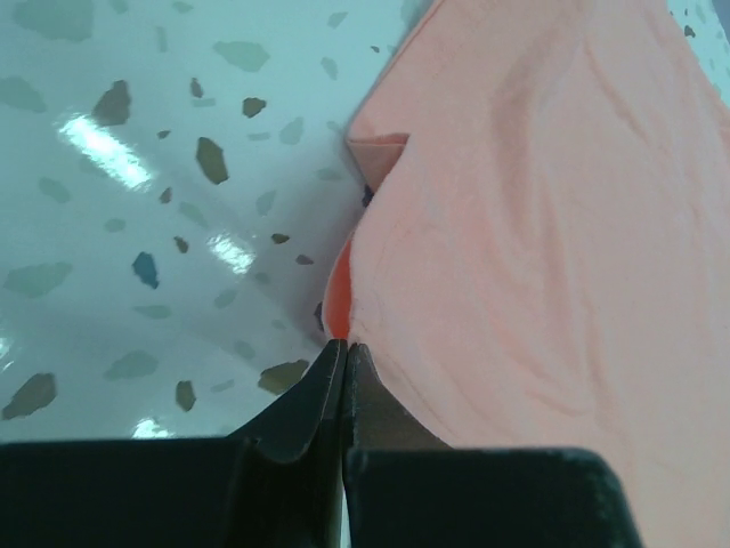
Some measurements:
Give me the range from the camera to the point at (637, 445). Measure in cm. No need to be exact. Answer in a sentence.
From where the picture was taken, the point at (637, 445) is about 38 centimetres away.
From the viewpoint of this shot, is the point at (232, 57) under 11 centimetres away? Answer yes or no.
No.
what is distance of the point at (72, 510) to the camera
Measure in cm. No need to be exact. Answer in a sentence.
The z-distance from the camera to the point at (72, 510) is 3 centimetres.
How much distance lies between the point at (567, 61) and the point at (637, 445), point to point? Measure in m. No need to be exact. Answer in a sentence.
The estimated distance from the point at (637, 445) to the point at (567, 61) is 0.32 metres.
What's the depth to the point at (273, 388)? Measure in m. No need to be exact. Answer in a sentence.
Along the camera's viewing axis, the point at (273, 388) is 0.22 metres out.
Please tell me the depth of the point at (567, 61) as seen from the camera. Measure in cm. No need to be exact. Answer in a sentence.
Looking through the camera, the point at (567, 61) is about 32 centimetres away.
